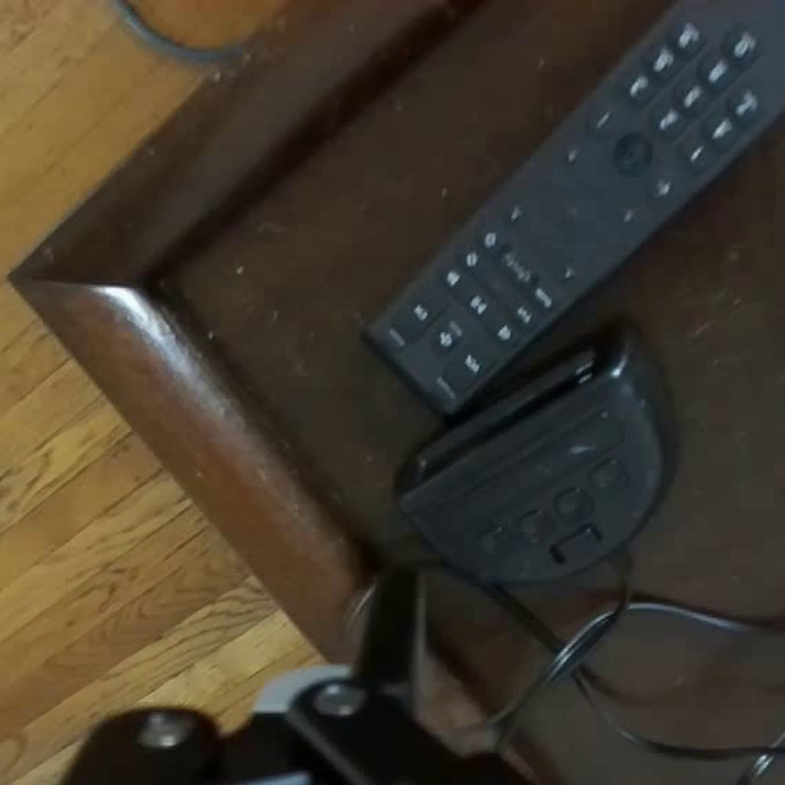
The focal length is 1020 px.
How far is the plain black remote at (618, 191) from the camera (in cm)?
32.1
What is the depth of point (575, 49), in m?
0.33
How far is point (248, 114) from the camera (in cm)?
33.5
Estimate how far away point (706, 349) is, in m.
0.36
